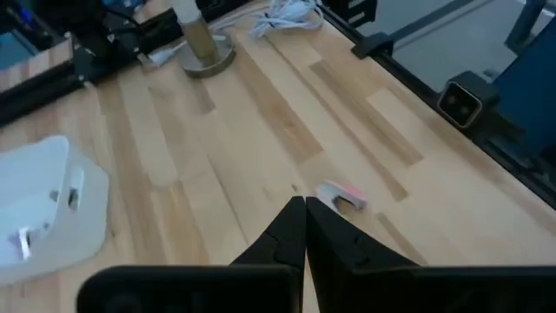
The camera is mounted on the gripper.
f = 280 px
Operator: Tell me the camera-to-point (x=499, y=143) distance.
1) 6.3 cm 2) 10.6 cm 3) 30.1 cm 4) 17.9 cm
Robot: 3)
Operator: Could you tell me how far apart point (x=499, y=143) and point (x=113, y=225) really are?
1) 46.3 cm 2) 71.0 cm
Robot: 1)
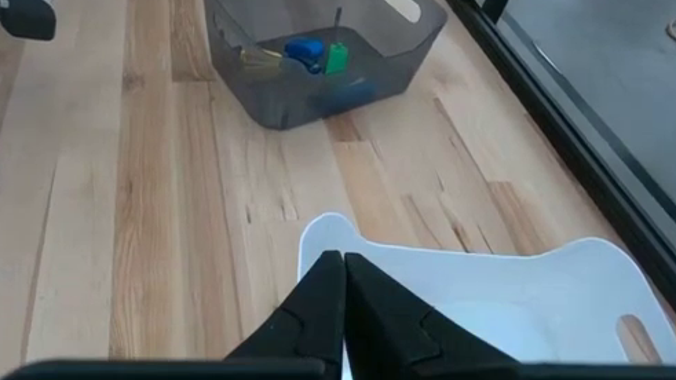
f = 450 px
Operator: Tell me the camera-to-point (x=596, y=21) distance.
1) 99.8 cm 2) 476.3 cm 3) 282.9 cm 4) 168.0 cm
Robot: 3)
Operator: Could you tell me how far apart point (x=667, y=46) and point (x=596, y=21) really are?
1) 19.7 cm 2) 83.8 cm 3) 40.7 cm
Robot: 3)
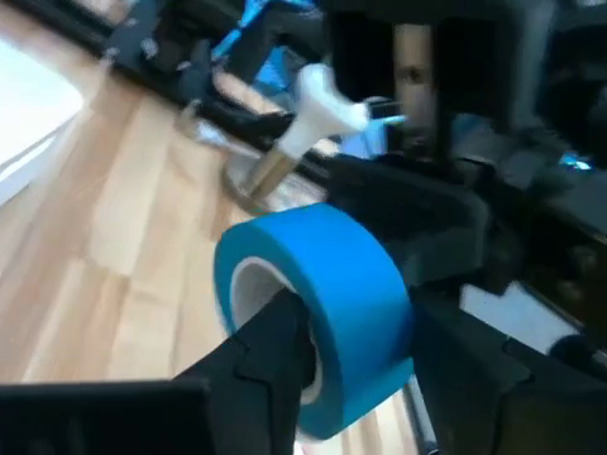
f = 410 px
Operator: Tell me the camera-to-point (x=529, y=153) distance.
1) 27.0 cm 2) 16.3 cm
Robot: 2)
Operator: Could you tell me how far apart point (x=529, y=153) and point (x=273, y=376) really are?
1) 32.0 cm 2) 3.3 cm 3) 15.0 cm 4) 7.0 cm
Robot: 3)
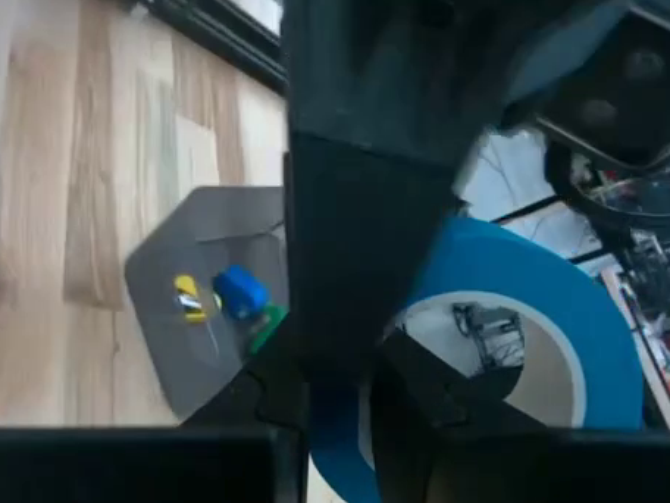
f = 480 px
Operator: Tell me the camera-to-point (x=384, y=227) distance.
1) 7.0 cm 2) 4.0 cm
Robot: 1)
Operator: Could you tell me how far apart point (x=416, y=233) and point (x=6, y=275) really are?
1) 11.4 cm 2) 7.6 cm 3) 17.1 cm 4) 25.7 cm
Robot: 4)
